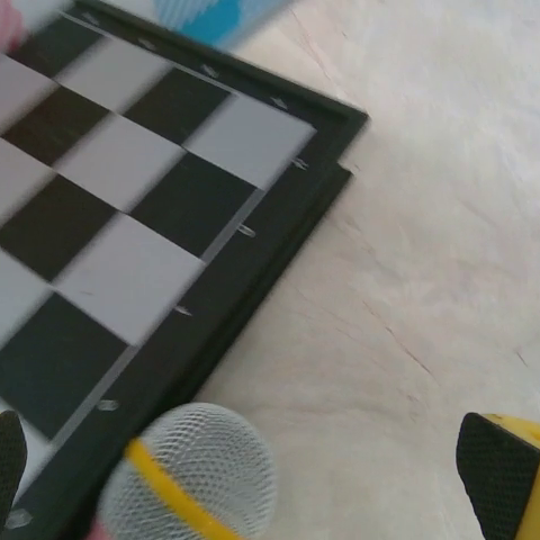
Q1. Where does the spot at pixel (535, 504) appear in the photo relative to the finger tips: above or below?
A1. The spot at pixel (535, 504) appears below the finger tips in the photo.

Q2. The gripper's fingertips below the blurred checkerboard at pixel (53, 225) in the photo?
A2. Yes.

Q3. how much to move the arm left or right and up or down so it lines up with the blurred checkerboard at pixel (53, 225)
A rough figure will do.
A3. That's 7 cm to the left and 1 cm up.

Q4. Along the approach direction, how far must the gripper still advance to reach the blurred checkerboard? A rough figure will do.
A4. About 10 cm along the axis.

